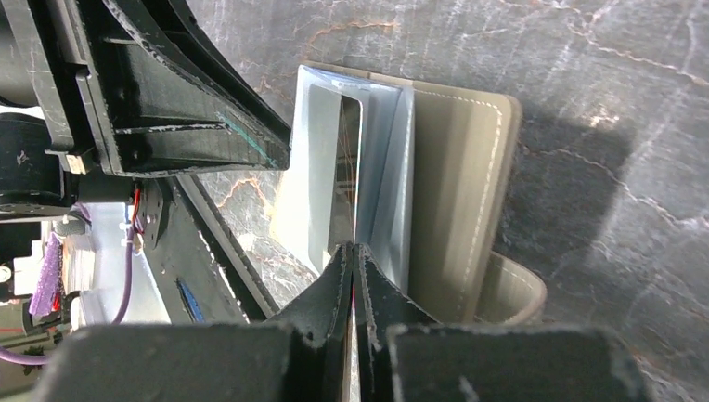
Input: farther from camera: the surface at (305, 141) or the surface at (238, 19)?
Output: The surface at (238, 19)
Input: please estimate depth for the tan cover at (458, 195)
(in meters) Round it.
Output: 0.13m
Input: camera to the surface at (232, 10) distance pls
(in meters) Round it.
Output: 0.29m
Input: What distance separates the surface at (162, 77) from the camera? (in meters) Round it.
Output: 0.18m
Input: How long would a straight line from the surface at (10, 44) to the tan cover at (458, 195) be? (in meters) Round it.
Output: 0.19m
Input: Determine whether the surface at (10, 44) or the surface at (459, 210) is closer to the camera.
Output: The surface at (459, 210)
Input: Checking: how far is the surface at (154, 305) from my camera right now? (in meters) Round it.
Output: 0.43m
